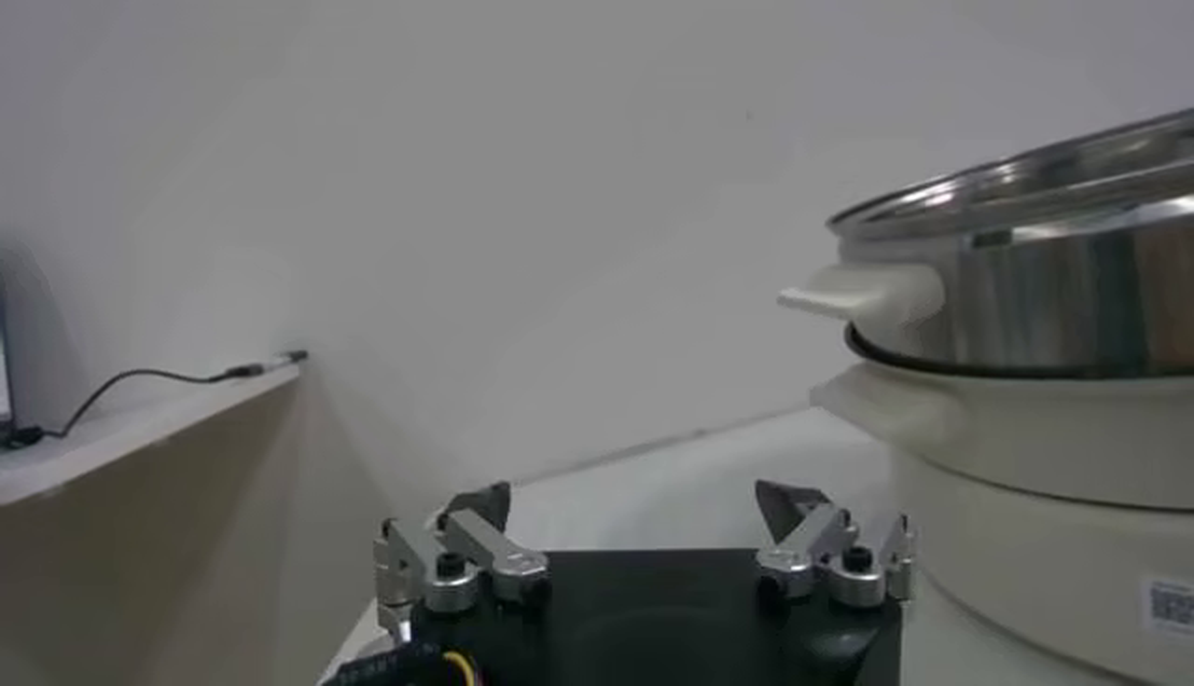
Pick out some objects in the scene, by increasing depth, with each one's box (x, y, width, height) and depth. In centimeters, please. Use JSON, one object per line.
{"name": "white electric steamer pot", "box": [780, 110, 414, 574], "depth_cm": 24.0}
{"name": "black cable", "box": [6, 350, 302, 97], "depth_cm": 61.5}

